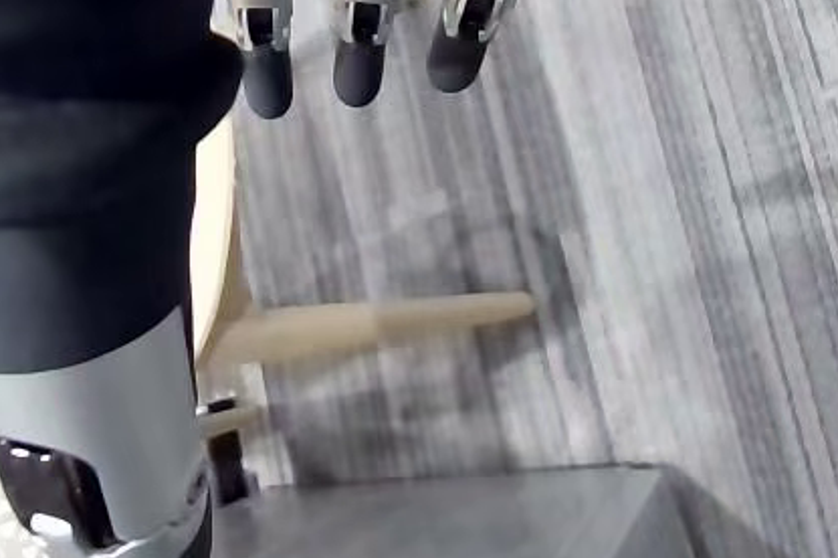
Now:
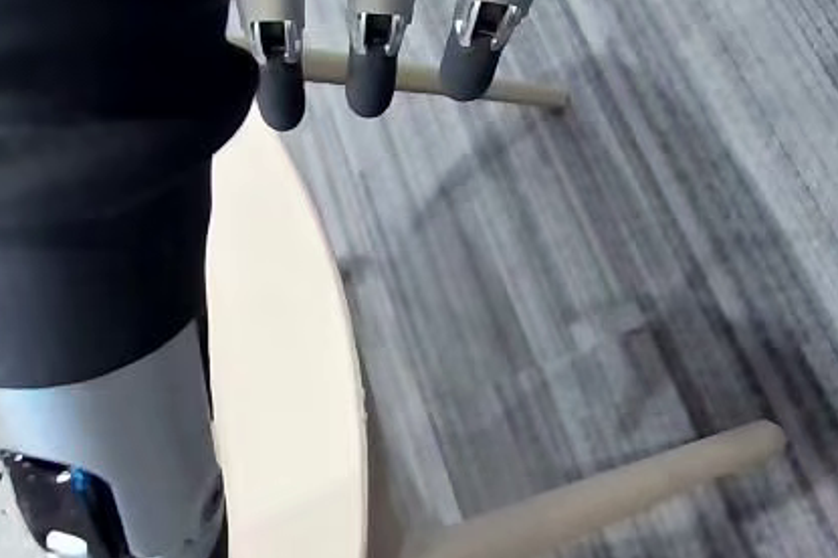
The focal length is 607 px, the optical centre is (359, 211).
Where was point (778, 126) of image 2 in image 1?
[582, 53]
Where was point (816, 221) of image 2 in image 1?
[592, 136]
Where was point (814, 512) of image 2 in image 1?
[543, 363]
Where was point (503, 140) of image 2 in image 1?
hidden
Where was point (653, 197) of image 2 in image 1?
[475, 100]
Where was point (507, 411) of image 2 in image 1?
[319, 279]
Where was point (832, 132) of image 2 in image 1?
[619, 64]
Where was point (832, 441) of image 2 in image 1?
[566, 310]
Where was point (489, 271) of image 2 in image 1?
[322, 152]
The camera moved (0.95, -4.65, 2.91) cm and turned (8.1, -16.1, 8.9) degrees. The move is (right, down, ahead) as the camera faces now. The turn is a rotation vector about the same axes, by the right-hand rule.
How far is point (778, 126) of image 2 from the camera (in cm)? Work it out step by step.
In image 1: (582, 53)
Lens distortion: small
Without the rotation = (582, 53) rotated by (-8.1, 16.1, -8.9) degrees = (766, 75)
Disparity in y = 75 − 126 = -51 px
Pixels from centre = 75 − 211 = -136 px
Depth = (focal length × move down − pixels from centre × move ahead) / disparity = (607 × (-4.65) − (-136) × 2.91) / (-51) = (-2822.55 − (-395.76)) / (-51) = -2426.79 / (-51) = 47.6 cm
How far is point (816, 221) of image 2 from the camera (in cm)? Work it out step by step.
In image 1: (592, 136)
Lens distortion: small
Without the rotation = (592, 136) rotated by (-8.1, 16.1, -8.9) degrees = (802, 162)
Disparity in y = 162 − 221 = -59 px
Pixels from centre = 162 − 211 = -49 px
Depth = (focal length × move down − pixels from centre × move ahead) / disparity = (607 × (-4.65) − (-49) × 2.91) / (-59) = (-2822.55 − (-142.59)) / (-59) = -2679.96 / (-59) = 45.4 cm
